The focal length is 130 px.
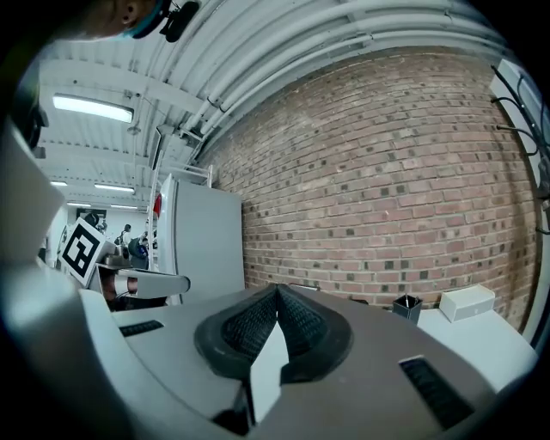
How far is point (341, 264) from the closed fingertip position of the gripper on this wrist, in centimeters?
65.1

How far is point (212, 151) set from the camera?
1613 millimetres

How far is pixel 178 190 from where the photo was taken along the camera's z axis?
634 mm

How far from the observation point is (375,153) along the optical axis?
0.542m

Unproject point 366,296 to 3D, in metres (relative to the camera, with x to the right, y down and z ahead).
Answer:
(0.457, 0.391, 0.532)

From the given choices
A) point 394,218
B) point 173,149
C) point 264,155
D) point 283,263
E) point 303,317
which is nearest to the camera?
point 303,317

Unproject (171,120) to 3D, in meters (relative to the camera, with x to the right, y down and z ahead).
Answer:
(-1.590, -1.504, 1.334)

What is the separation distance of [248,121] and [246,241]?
4.075 ft

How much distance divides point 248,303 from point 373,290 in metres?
0.730

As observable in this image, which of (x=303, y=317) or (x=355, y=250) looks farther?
(x=355, y=250)

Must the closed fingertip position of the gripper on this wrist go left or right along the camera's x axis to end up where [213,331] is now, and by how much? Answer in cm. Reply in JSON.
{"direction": "left", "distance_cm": 2.1}

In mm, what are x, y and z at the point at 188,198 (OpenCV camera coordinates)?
(-530, -130, 685)

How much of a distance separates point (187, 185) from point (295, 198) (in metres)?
0.673

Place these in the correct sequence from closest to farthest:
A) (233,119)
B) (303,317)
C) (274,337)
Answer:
(303,317) → (274,337) → (233,119)

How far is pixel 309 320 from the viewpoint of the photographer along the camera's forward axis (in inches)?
2.69

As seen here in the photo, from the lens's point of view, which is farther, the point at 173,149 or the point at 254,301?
the point at 173,149

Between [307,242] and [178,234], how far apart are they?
0.742 metres

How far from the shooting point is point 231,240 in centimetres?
91.2

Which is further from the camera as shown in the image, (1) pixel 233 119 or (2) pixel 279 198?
(1) pixel 233 119

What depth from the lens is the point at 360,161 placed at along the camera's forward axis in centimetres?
58.9

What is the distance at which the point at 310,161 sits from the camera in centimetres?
76.0

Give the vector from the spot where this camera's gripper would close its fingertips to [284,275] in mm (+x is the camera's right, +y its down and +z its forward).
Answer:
(58, 313, 722)

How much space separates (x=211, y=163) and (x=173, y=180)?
45.54 inches

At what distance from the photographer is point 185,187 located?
2.198ft

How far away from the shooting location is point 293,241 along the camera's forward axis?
2.649 feet

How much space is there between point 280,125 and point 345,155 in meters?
0.611

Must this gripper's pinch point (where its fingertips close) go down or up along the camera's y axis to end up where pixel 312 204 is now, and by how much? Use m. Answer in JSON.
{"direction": "up", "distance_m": 0.145}
